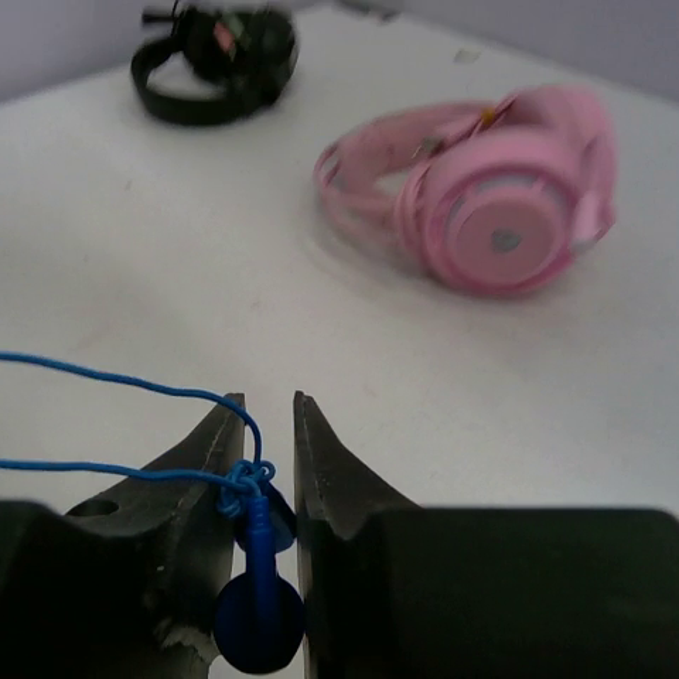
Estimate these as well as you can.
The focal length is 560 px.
Sharing only one half of the picture, right or left, which half would mostly show the ear cup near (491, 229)?
right
To keep the blue plug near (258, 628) from colliding with the ear cup, which sideways direction in the image should it not be moved, left or right?
right
If the camera's near clipping plane were pushed steadily outward, which of the blue plug or the ear cup would get clipped first?
the blue plug
With two side-by-side cameras at this spot, which would have the bigger pixel offset between views: the ear cup or the blue plug?
the blue plug
